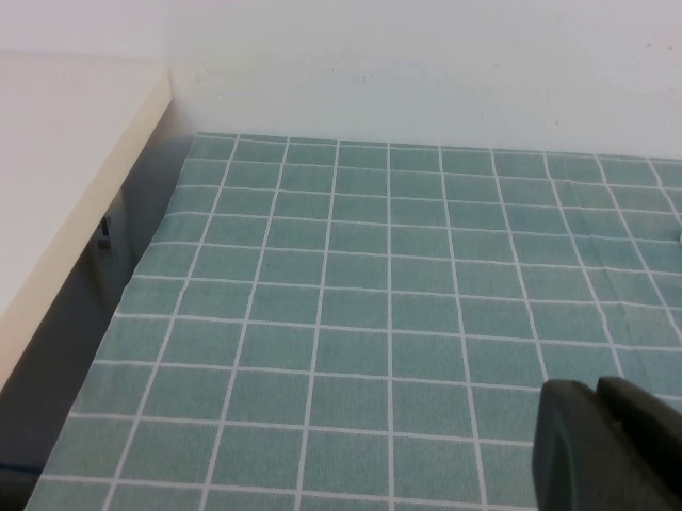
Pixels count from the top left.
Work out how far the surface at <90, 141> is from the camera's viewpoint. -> 501mm.
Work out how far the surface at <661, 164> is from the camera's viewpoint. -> 614mm.
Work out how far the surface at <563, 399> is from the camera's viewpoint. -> 104mm.
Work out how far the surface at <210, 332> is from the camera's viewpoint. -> 435mm.
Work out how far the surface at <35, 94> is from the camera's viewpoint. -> 559mm.
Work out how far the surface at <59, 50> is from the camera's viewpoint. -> 603mm.
